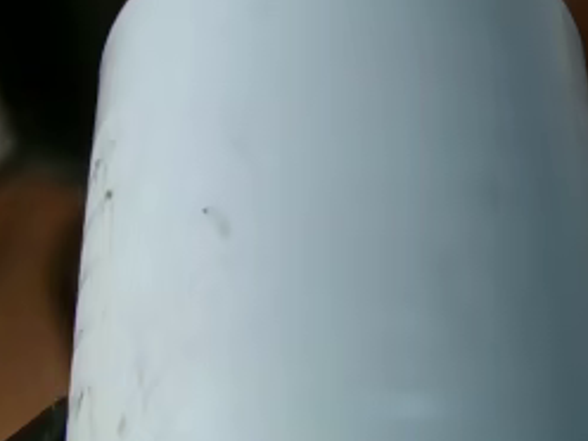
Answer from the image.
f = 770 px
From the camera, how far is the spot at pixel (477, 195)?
Close to 3.0 inches.
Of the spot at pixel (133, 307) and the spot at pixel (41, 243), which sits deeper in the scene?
Probably the spot at pixel (41, 243).
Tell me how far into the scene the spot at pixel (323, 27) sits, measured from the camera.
The spot at pixel (323, 27) sits about 3.2 inches away.
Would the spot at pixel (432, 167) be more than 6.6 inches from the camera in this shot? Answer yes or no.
No
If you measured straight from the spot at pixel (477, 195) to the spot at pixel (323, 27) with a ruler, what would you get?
0.9 inches
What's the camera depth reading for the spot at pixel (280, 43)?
Somewhere near 3.2 inches.
